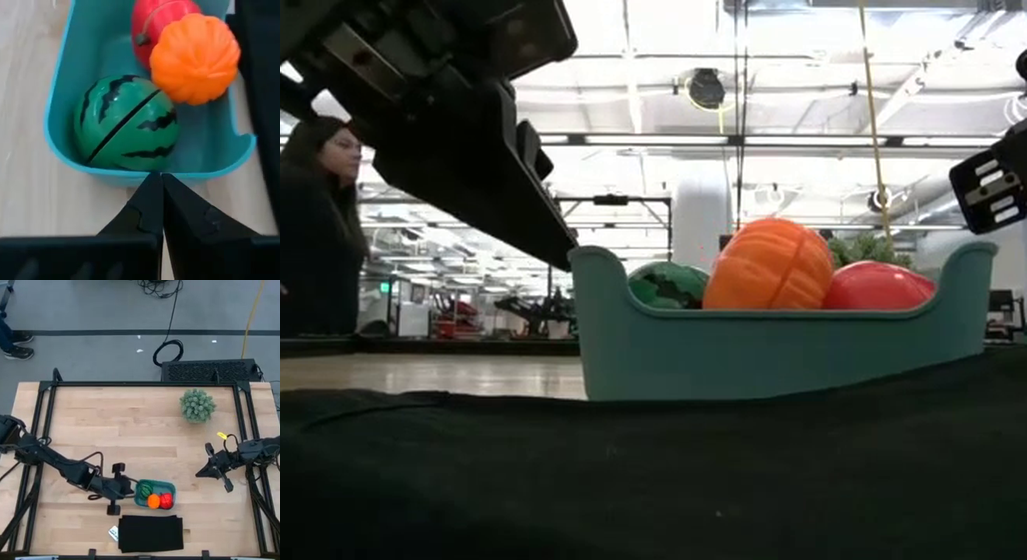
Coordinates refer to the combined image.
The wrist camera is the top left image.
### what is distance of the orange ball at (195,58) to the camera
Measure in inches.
5.4

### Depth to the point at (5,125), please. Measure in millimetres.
191

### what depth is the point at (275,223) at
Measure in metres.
0.158

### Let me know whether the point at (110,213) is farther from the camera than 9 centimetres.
yes

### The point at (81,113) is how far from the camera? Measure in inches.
5.4

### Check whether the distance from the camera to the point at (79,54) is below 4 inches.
no

